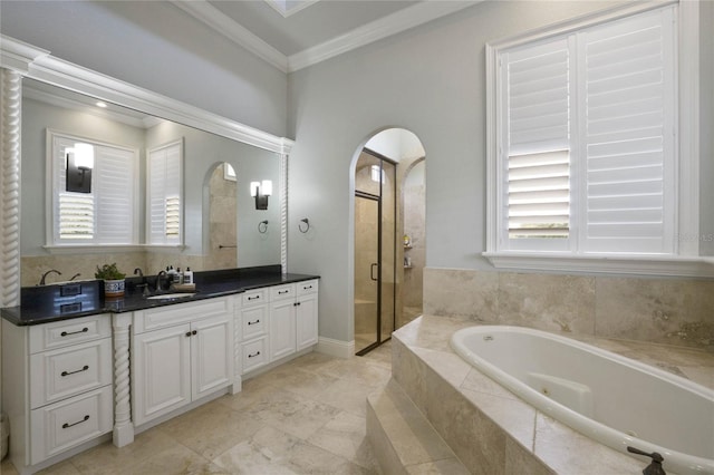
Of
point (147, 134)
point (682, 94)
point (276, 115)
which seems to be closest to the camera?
point (682, 94)

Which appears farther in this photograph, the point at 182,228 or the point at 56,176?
the point at 182,228

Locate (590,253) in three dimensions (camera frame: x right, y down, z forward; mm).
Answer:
(1583, 110, 2129)

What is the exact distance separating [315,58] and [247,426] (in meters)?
3.49

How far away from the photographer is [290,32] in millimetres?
3123

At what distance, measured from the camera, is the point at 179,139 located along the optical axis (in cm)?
263

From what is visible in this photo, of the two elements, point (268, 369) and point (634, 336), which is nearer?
point (634, 336)

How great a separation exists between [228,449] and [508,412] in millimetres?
1615

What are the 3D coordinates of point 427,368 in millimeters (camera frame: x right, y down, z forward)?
(378, 700, 1678)

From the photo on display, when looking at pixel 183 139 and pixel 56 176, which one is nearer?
pixel 56 176

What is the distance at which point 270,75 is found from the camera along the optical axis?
3.49m

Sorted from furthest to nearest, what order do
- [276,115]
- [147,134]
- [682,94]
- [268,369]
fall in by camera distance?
[276,115], [268,369], [147,134], [682,94]

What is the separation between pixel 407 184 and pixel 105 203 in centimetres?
453

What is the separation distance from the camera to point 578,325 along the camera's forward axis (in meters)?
2.19

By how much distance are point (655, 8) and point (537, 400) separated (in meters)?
2.48

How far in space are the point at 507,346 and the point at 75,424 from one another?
264cm

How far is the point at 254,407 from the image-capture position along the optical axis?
2.34 m

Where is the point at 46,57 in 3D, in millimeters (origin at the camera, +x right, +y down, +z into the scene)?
(-1879, -1090, 1901)

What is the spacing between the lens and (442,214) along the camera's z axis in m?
2.68

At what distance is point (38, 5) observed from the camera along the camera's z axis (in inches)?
76.0

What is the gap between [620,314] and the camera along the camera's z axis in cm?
207

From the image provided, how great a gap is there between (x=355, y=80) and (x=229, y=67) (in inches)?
48.5

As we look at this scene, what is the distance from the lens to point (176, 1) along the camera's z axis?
101 inches
